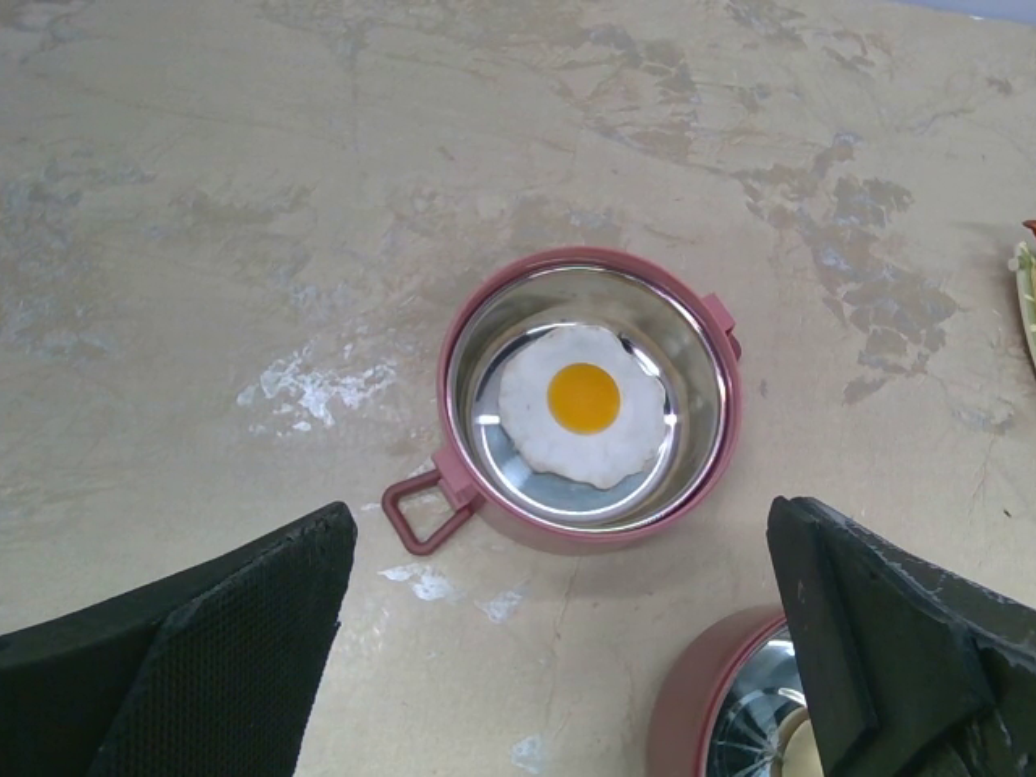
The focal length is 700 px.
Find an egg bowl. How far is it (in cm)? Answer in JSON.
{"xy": [568, 287], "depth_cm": 35.8}
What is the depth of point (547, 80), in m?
0.456
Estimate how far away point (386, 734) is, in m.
0.320
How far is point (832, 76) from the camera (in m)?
0.509
